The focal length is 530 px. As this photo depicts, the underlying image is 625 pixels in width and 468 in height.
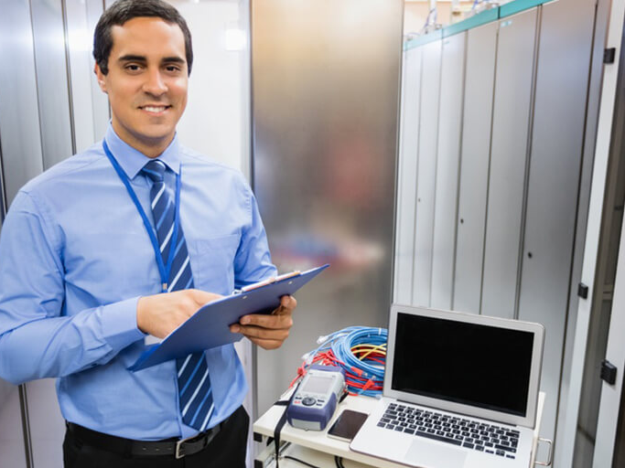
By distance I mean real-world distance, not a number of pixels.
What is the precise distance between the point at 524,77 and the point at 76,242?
2504mm

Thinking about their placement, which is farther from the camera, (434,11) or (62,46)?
(434,11)

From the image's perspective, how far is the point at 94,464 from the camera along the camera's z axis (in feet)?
3.87

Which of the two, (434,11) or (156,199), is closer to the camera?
(156,199)

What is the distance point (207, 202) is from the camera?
4.48 feet

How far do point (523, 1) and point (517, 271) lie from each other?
1400 millimetres

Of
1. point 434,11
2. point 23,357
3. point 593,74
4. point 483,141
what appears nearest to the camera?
point 23,357

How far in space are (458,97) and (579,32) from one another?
4.26 ft

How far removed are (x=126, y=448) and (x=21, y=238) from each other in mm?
522

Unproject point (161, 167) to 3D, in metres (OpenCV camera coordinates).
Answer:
(-0.37, -0.16, 1.28)

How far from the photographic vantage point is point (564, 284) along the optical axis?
258 cm

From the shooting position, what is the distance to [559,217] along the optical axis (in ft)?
8.54

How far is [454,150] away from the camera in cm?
377

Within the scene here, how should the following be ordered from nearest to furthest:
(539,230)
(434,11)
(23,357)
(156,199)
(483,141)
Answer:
1. (23,357)
2. (156,199)
3. (539,230)
4. (483,141)
5. (434,11)

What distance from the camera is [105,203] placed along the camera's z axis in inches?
46.9

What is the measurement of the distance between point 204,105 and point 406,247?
2408 millimetres

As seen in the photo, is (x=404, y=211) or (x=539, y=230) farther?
(x=404, y=211)

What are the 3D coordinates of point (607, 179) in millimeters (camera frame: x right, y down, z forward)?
(1099, -204, 2093)

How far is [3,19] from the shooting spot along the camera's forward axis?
239 cm

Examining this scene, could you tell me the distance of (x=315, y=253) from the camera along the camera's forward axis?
2.56 metres

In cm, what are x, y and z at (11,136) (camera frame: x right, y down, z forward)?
(-143, -46, 244)

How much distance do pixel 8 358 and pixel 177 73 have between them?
0.72 metres

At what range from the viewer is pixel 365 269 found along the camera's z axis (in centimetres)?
262
